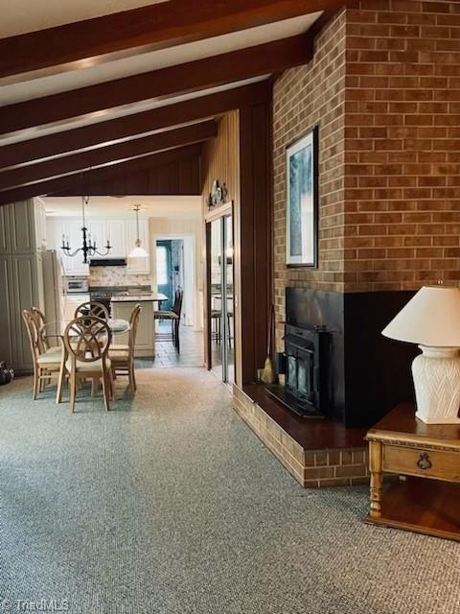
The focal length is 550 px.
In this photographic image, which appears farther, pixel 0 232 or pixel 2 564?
pixel 0 232

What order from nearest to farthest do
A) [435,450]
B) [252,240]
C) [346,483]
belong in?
[435,450] < [346,483] < [252,240]

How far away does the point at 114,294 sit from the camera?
1134 cm

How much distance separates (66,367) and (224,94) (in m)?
3.06

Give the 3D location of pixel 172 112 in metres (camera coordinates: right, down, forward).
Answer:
(-0.54, -1.79, 5.04)

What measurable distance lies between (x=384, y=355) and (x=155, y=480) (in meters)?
1.70

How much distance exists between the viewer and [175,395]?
5.83m

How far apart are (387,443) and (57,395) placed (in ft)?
12.3

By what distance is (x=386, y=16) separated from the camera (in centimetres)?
343

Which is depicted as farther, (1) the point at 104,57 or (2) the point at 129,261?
(2) the point at 129,261

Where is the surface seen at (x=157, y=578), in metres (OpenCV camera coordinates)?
(-0.32, 1.18, 2.39)

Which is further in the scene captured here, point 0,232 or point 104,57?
point 0,232

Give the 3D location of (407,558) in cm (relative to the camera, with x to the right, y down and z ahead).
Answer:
(82, 116, 253)

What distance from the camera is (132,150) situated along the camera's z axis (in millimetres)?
6152

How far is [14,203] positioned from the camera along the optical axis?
23.4ft

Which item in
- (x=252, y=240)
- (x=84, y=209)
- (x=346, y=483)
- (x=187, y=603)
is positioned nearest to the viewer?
(x=187, y=603)

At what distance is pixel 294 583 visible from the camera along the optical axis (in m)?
2.34

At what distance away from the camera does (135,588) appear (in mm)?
2316

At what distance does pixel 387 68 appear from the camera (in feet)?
11.4

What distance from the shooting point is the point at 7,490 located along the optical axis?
3.38m

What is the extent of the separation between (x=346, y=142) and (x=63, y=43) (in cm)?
177

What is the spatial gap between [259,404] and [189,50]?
2.65 m

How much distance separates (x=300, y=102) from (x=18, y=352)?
504 centimetres
